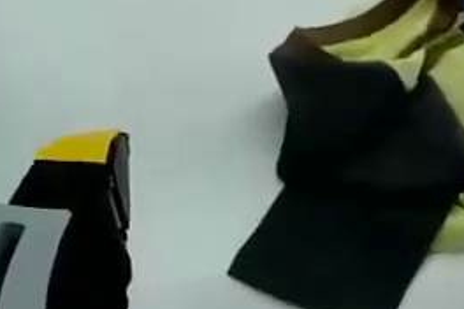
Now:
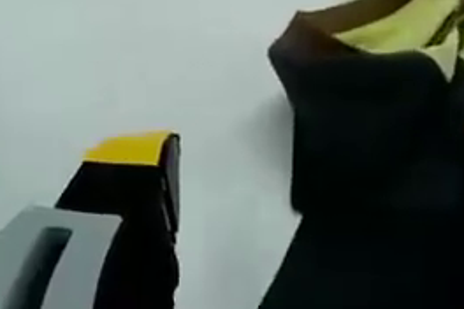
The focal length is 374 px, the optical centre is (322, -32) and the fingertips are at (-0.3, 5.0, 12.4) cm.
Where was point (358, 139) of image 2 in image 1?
[329, 124]
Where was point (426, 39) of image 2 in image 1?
[395, 54]
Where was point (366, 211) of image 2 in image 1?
[333, 183]
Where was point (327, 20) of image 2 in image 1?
[319, 35]
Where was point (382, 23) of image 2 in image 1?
[364, 40]
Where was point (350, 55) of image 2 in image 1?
[333, 62]
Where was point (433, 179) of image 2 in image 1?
[387, 164]
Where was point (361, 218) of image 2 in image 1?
[329, 189]
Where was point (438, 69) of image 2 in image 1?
[398, 78]
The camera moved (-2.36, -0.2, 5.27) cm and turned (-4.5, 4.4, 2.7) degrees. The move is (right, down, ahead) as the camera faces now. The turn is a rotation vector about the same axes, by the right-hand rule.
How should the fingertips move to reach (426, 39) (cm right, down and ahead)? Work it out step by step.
Same point in image 1: (395, 54)
Lens distortion: small
Corrected for the turn = (395, 54) rotated by (4.5, -4.4, -2.7) degrees = (368, 20)
Shift in x = 368 - 426 = -58 px
Pixels from centre = 368 - 322 = 46 px
Depth = (focal length · move right - pixels from centre · move ahead) / shift = (374 · (-2.36) - 46 · 5.27) / (-58) = (-882.64 - 242.42) / (-58) = -1125.06 / (-58) = 19.4 cm
Right of the camera ≈ 5.5 cm
Down from the camera ≈ 3.8 cm
Offset = (right, down, depth) - fingertips = (5.5, 3.8, 19.4) - (-0.3, 5.0, 12.4) = (5.8, -1.2, 7.0) cm
Would closing now pinch that exact spot? no
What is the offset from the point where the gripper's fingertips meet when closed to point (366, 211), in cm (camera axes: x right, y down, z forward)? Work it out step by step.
Same point in image 1: (333, 183)
Lens distortion: too large to triangulate
Estimated depth ≈ 13.8 cm
Right of the camera ≈ 1.9 cm
Down from the camera ≈ 10.7 cm
Offset = (right, down, depth) - fingertips = (1.9, 10.7, 13.8) - (-0.3, 5.0, 12.4) = (2.2, 5.7, 1.4) cm
Would closing now pinch that exact spot? no
